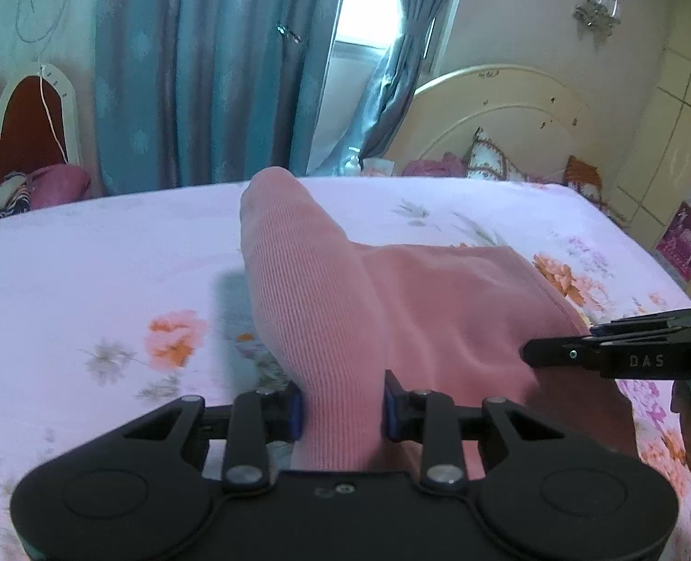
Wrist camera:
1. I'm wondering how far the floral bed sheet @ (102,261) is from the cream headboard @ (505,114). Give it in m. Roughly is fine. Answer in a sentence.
As the crow flies, the cream headboard @ (505,114) to the floral bed sheet @ (102,261) is 1.67 m.
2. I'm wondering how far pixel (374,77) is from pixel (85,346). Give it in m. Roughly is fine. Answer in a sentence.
As the crow flies, pixel (85,346) to pixel (374,77) is 1.32 m.
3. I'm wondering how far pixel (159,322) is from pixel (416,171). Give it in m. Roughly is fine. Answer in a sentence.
As the crow flies, pixel (416,171) to pixel (159,322) is 1.34 m.
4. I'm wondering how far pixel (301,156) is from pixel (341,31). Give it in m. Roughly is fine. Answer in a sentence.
As the crow flies, pixel (341,31) to pixel (301,156) is 0.52 m.
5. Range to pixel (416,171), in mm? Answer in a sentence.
Pixel (416,171) is at a depth of 1407 mm.
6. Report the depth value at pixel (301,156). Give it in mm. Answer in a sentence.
Measured from the camera, pixel (301,156) is 1207 mm away.
